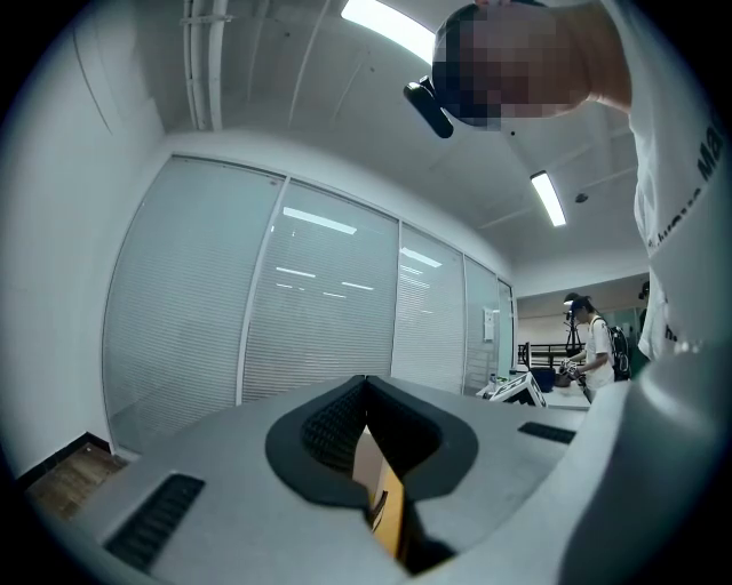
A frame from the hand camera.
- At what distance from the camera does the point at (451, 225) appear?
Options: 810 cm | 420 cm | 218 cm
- 218 cm
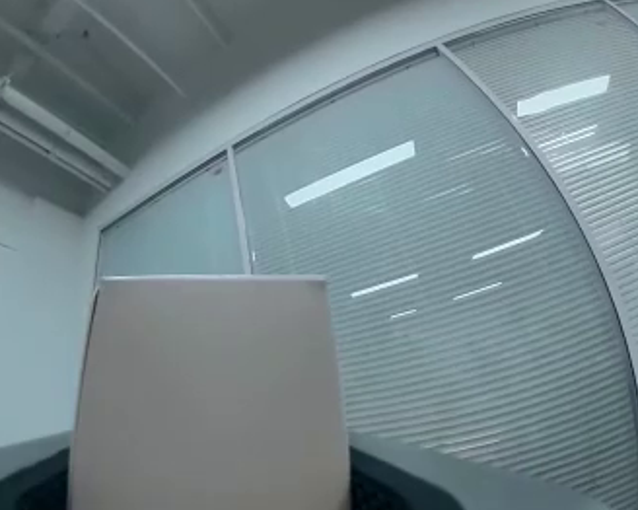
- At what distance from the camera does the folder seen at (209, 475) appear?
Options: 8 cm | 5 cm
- 5 cm
